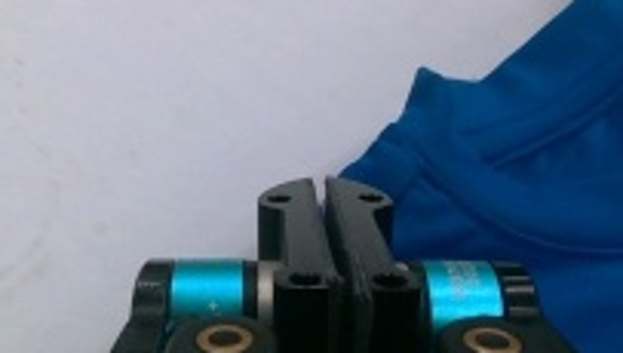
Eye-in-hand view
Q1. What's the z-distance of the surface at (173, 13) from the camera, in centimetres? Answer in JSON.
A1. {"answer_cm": 19.8}

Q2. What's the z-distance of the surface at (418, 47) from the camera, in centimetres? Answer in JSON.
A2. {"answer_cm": 19.6}

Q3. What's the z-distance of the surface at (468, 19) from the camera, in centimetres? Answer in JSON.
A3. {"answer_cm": 20.5}

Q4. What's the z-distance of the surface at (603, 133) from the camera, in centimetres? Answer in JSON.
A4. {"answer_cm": 16.8}

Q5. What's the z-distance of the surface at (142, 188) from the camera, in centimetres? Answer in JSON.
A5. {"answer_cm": 16.1}

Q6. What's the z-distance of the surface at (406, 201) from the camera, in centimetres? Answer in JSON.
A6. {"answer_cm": 15.1}

